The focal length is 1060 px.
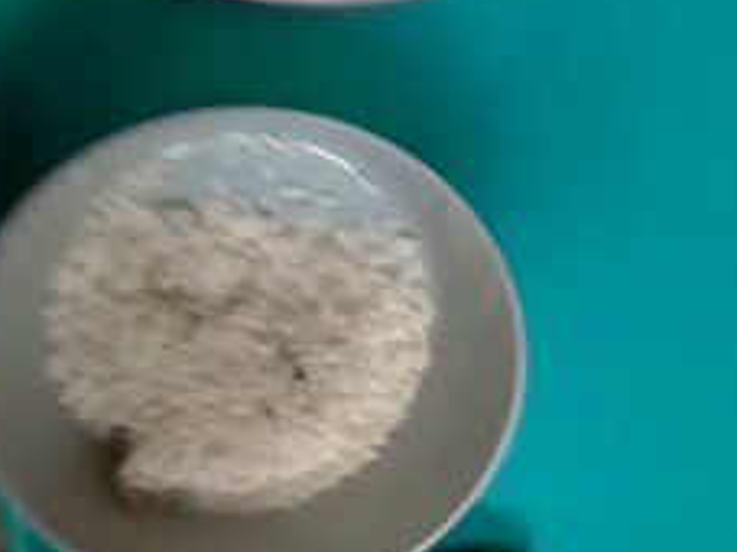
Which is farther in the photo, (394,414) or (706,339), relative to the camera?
(706,339)

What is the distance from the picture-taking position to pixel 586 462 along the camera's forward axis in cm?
30.6

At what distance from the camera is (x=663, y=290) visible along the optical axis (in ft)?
0.945

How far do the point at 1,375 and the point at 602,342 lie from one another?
6.16 inches

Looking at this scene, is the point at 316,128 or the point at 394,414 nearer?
the point at 316,128

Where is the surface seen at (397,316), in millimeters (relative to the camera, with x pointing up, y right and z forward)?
(-10, 7, 264)

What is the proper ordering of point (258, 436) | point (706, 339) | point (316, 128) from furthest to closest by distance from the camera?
point (706, 339) > point (258, 436) > point (316, 128)

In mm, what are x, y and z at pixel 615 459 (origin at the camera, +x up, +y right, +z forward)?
(-53, 71, 307)

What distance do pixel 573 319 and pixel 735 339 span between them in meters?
0.048

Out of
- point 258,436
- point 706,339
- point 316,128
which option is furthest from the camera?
point 706,339

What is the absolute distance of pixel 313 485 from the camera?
10.66 inches

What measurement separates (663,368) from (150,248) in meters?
0.146

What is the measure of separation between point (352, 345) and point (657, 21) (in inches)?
4.38

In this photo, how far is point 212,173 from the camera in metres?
0.249

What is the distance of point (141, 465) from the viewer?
0.854 feet

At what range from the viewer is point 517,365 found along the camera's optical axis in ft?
0.808

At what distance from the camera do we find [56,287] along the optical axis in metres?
0.247

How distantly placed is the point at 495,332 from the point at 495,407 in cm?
1.8

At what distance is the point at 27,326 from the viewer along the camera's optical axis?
9.58 inches

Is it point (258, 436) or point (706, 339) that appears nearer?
point (258, 436)

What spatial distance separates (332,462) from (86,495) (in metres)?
0.061

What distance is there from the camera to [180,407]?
258 mm

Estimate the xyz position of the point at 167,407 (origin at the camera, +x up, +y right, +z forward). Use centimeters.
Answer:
(-3.2, -4.9, 25.8)
